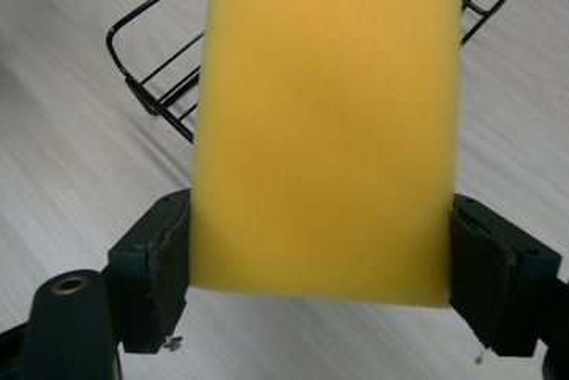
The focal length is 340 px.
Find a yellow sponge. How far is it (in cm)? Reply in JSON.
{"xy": [326, 140], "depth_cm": 8.7}
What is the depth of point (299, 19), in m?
0.088
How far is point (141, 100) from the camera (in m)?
0.221
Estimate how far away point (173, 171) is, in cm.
22.3
